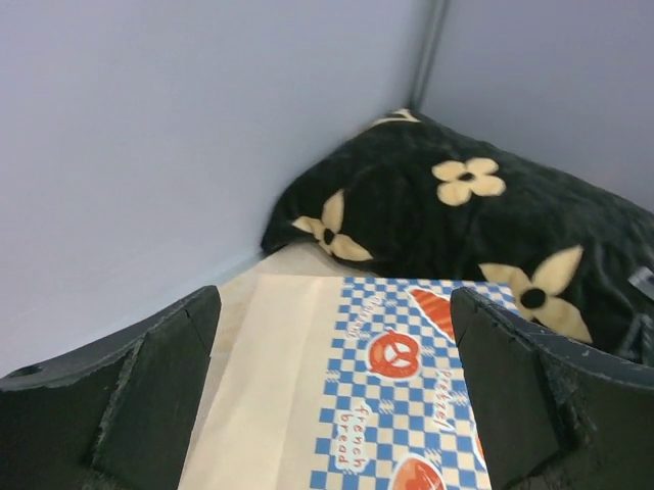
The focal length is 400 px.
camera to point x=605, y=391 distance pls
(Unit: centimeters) 6.4 cm
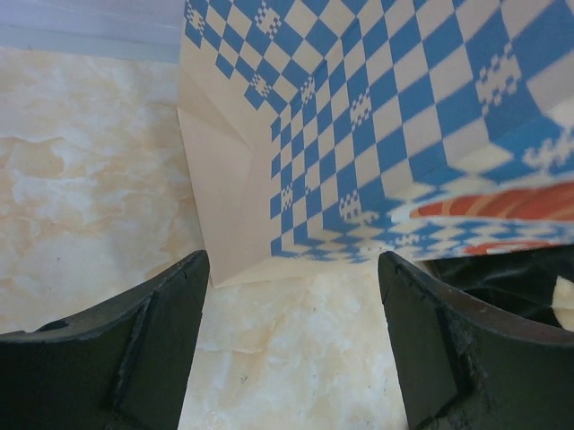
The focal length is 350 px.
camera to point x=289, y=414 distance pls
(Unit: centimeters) 26.3 cm
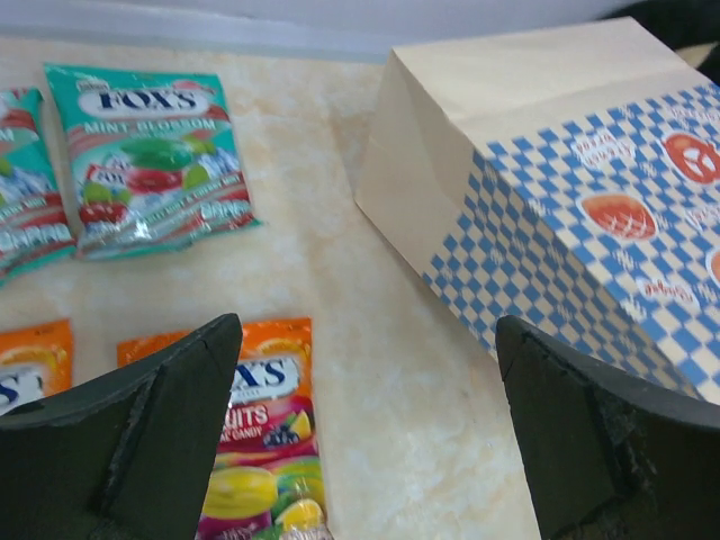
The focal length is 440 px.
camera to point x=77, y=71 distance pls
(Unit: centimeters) 34.5 cm
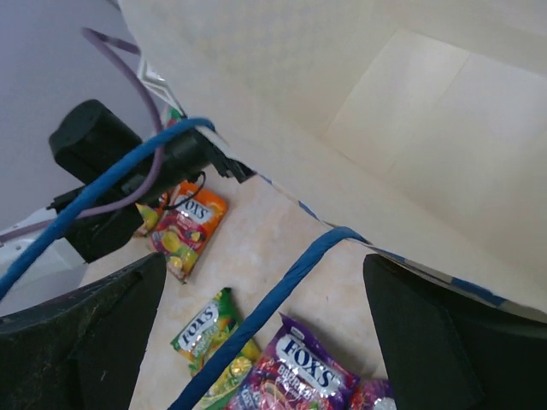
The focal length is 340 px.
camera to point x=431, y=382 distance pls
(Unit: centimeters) 8.9 cm
